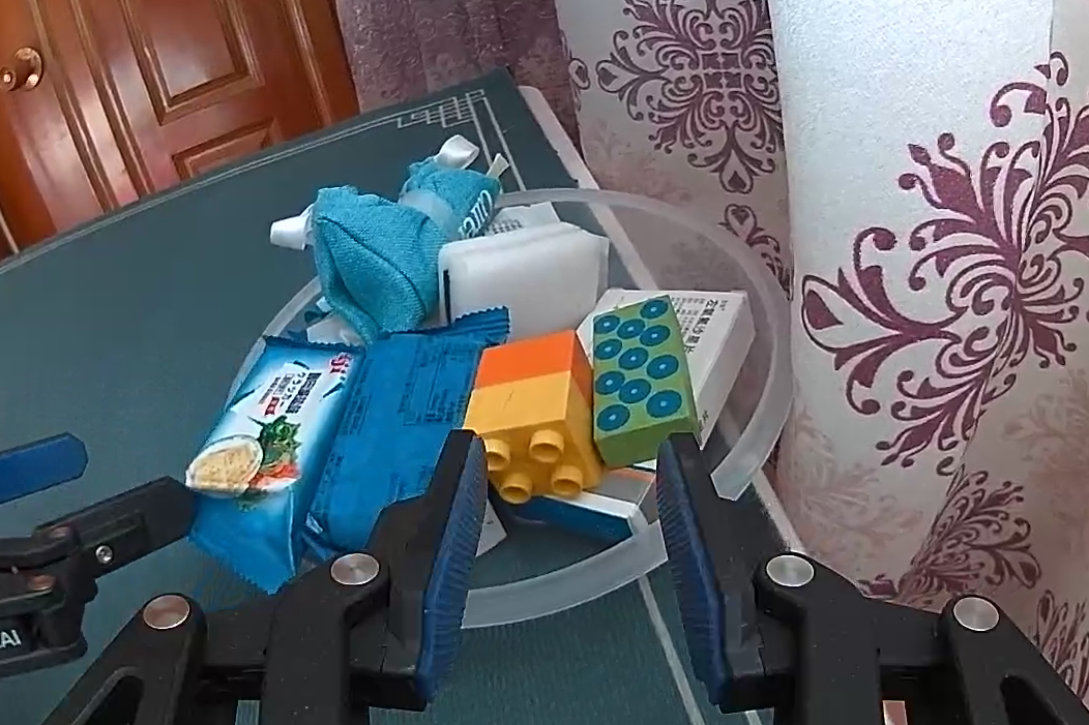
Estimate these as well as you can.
> I'm curious how wide the green dotted block at pixel column 644, row 384 is.
29 mm.
> Checking: how far is the green dotted block at pixel column 644, row 384 from my camera right now?
183 mm.
> Can you tell how far the orange-yellow block at pixel column 530, row 410 is from the camera?
173 mm.
> how far apart the orange-yellow block at pixel column 530, row 410 and the green dotted block at pixel column 644, row 384
34 mm.
